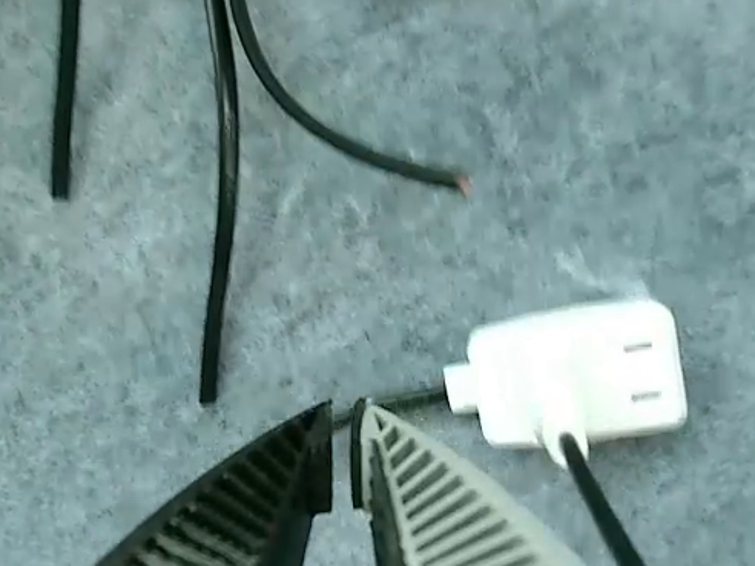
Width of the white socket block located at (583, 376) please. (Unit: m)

Approximately 0.031 m.

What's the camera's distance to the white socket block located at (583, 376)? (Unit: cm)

Around 16.3 cm.

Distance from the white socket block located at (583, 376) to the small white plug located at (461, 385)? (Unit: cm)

3.0 cm or so.

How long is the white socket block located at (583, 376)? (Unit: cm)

Approximately 5.4 cm.

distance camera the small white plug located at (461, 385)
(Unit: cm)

17.6 cm or so.

